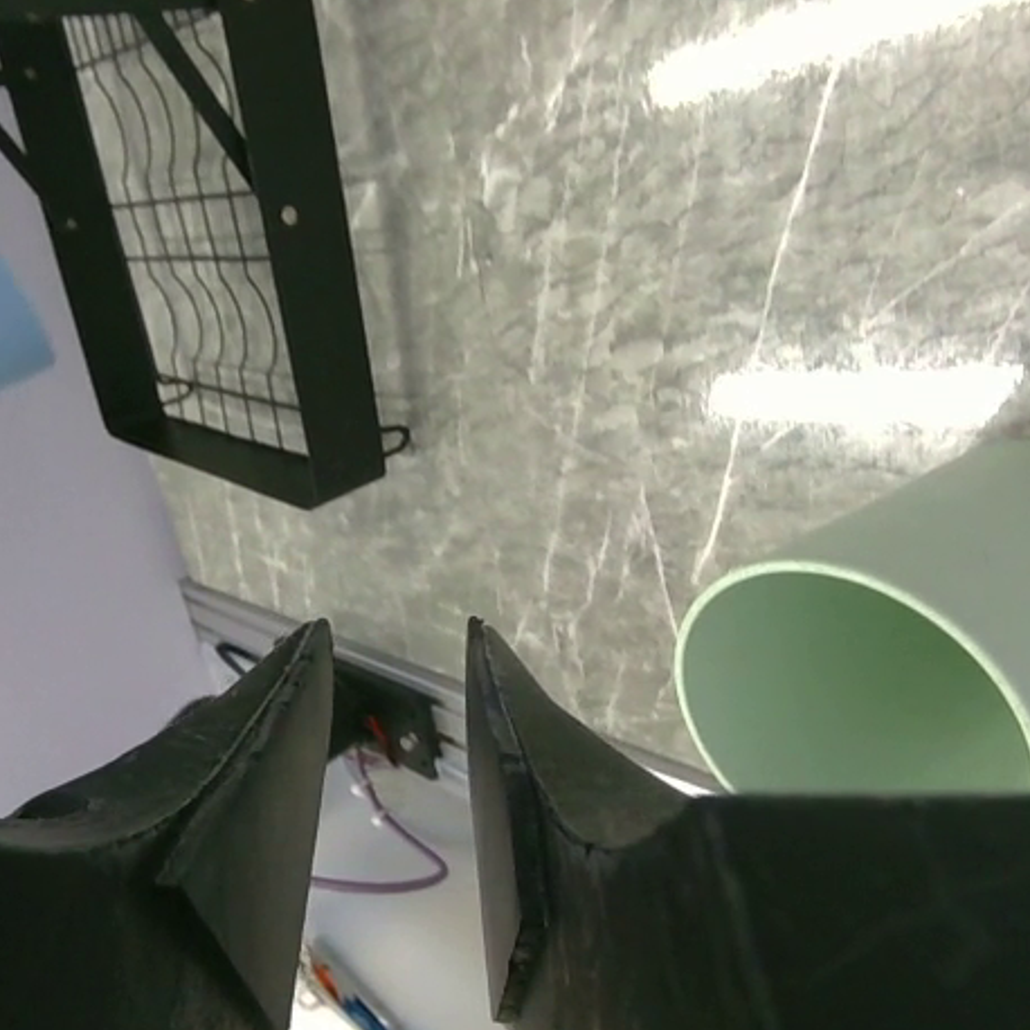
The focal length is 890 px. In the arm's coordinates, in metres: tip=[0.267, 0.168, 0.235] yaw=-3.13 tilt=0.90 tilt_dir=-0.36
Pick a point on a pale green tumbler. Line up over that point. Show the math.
Pale green tumbler: pixel (920, 648)
Going straight down, the gripper lands at: (967, 332)
Error right in the picture ≈ 0.032 m (measured parallel to the ground, though from here the point appears left of the landing spot)
Error up in the picture ≈ -0.077 m
Picture right, in the arm's axes = (cos(yaw), sin(yaw)) = (cos(-3.13), sin(-3.13)) = (-1.000, -0.012)
Picture up, in the arm's axes = (-sin(yaw), cos(yaw)) = (0.012, -1.000)
Move = error right × picture right + error up × picture up = 0.032 × (-1.000, -0.012) + (-0.077) × (0.012, -1.000) = (-0.033, 0.077) m
Target = tip + move = (0.267, 0.168) + (-0.033, 0.077) = (0.234, 0.245) m
Length of the move = √((-0.033)² + 0.077²) = 0.084 m
Already lined up (within 0.02 m)? 0.084 ≥ 0.02, so no
